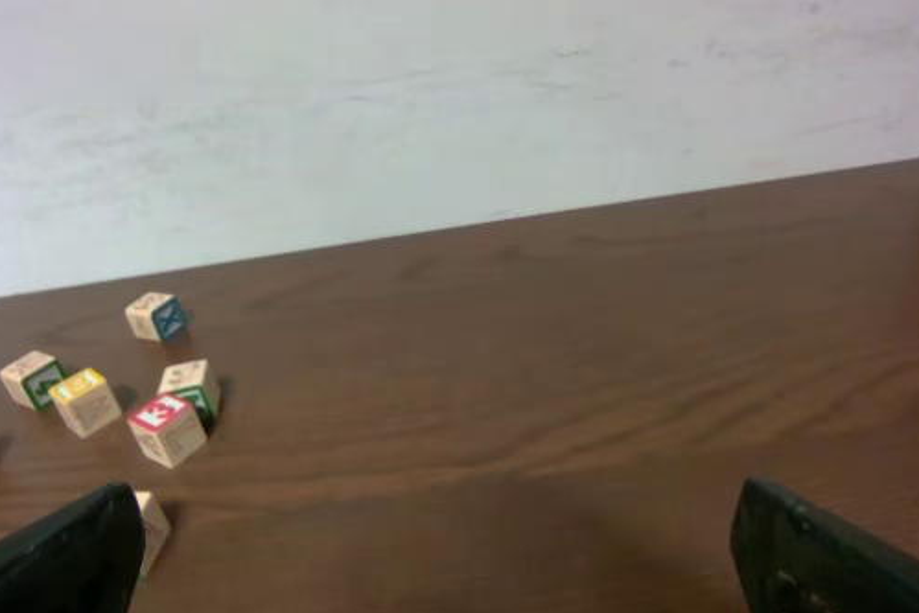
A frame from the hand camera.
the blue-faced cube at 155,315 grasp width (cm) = 4.3
